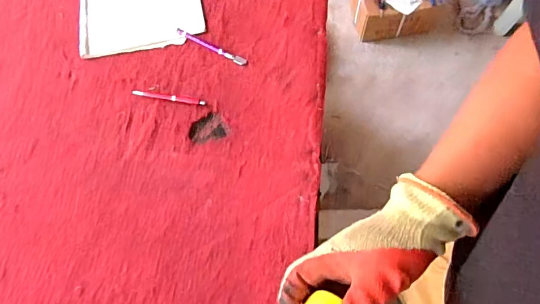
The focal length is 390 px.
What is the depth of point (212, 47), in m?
0.792
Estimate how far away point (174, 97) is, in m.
0.750
